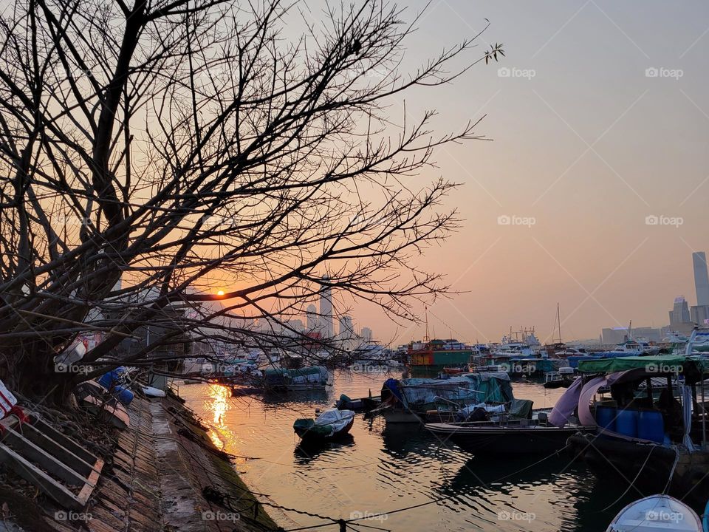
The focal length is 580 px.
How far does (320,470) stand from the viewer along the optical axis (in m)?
23.6

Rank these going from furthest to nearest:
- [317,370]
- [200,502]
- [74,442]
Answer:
[317,370] → [200,502] → [74,442]

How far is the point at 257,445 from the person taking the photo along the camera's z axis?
29.1 metres

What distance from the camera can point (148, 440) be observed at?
17.7 meters

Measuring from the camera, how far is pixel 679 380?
860 inches

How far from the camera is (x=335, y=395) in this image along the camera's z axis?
53.8 metres

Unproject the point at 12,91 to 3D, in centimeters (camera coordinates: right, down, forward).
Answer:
(-330, -169, 557)

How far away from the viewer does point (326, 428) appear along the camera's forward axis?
28.8m

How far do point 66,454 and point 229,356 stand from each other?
3.83 meters

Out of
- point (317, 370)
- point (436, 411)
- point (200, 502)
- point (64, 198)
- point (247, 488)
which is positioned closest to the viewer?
point (64, 198)

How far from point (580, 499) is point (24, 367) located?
16.6 meters

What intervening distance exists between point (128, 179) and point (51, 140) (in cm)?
82

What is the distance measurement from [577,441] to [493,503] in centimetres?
357

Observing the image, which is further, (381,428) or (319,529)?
(381,428)

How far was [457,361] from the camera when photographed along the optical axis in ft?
251

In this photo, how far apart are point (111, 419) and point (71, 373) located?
5.86 metres

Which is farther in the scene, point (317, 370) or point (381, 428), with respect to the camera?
point (317, 370)

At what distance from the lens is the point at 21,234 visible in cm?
668

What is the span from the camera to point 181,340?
6.92 m

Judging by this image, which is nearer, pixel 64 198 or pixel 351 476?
pixel 64 198

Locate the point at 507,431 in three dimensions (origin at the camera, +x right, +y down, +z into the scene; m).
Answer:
(6.15, 6.66, 23.25)

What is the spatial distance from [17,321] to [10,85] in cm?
257

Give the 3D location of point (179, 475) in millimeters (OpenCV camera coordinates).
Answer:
(-4194, 5027, 13844)
